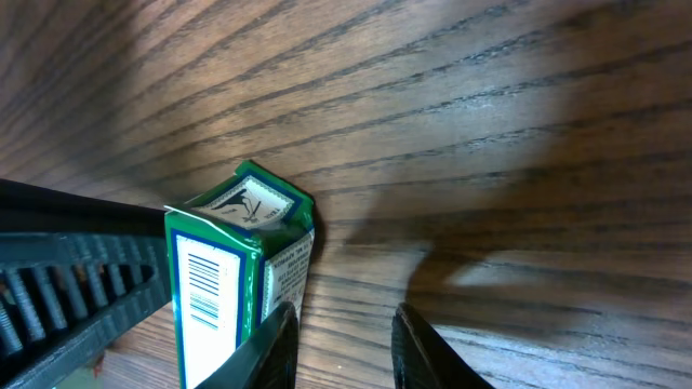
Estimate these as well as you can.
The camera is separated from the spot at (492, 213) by 7.9 cm.
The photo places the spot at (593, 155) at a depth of 6.7 cm.
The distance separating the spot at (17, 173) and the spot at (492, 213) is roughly 24.2 cm.
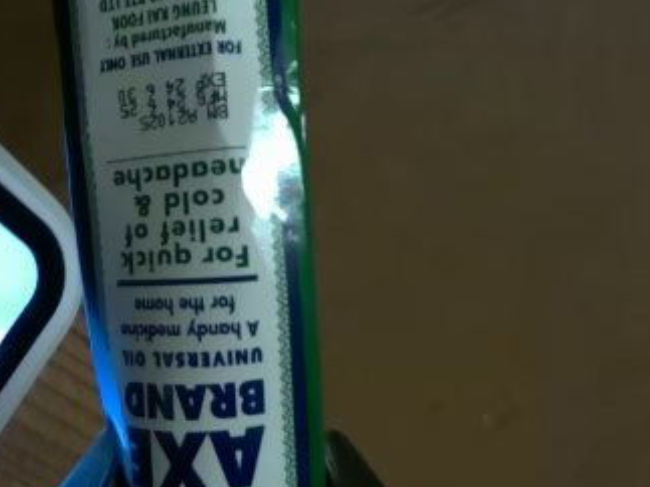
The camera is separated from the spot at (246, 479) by 6.6 cm.
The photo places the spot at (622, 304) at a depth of 23.7 cm.
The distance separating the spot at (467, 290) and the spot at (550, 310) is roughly 2.9 cm.
